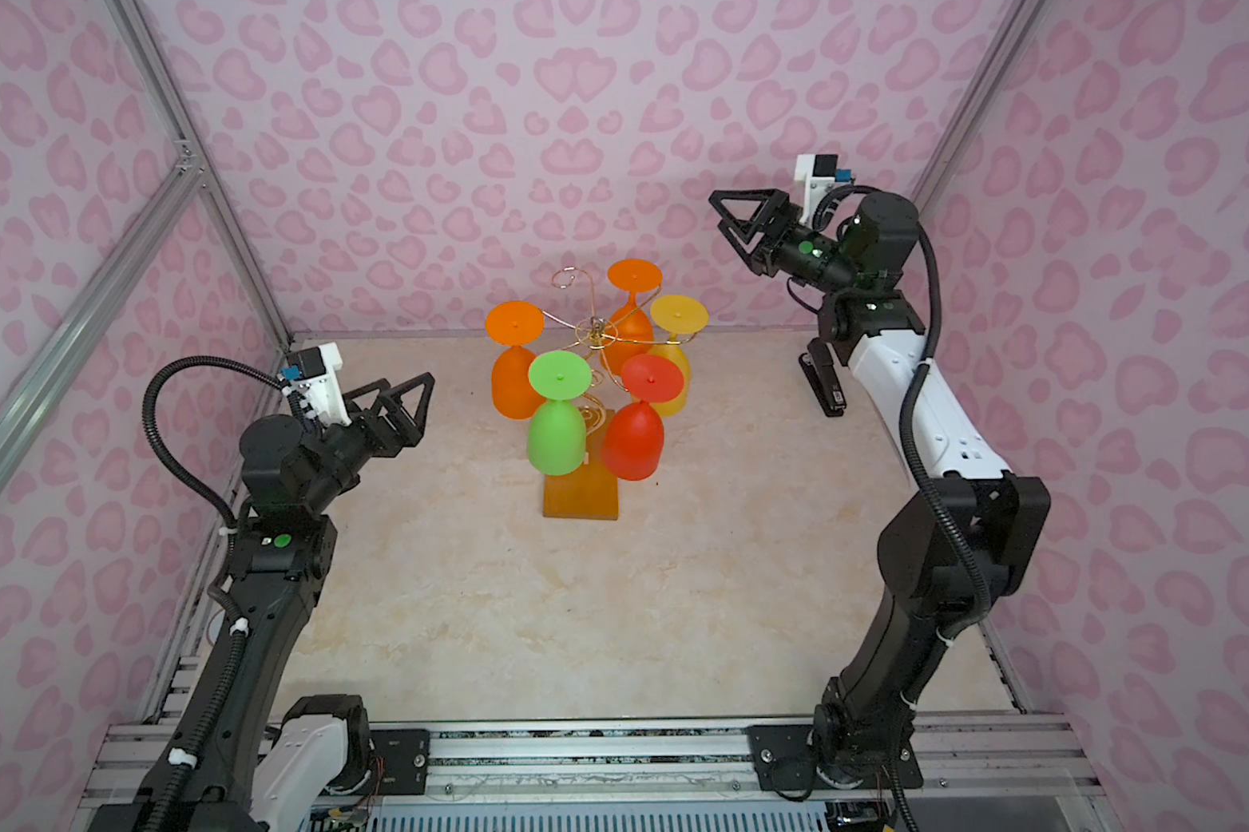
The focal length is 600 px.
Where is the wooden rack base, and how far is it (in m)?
(588, 491), 0.986 m
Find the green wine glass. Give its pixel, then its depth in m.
(557, 424), 0.761 m
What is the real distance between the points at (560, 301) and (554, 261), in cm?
10.3
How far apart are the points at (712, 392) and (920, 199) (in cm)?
47.3
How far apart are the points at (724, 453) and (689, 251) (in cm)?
38.1
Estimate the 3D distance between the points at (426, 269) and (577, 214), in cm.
30.7
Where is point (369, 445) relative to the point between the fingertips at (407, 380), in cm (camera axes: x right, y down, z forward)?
-2.7, 7.2, -7.0
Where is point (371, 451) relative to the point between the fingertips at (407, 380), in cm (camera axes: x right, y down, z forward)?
-2.6, 7.9, -6.4
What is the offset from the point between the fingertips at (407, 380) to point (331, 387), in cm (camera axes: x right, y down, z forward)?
-6.1, 0.8, -9.1
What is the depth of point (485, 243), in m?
1.104
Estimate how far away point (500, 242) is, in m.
1.104
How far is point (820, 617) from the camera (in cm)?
86.8
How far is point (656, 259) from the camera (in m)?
1.129
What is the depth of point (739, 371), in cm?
119.3
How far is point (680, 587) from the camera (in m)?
0.897
